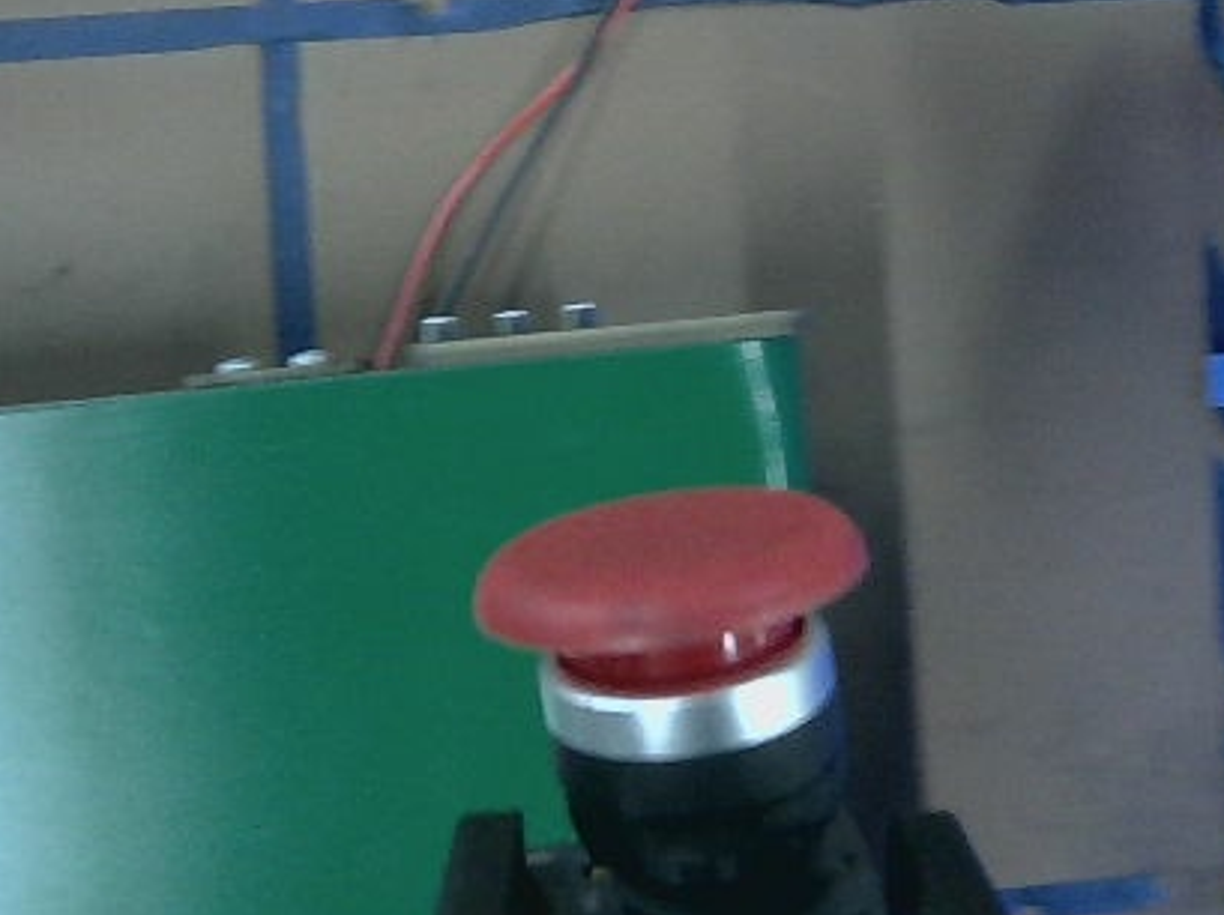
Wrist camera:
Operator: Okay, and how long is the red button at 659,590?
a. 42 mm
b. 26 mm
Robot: a. 42 mm
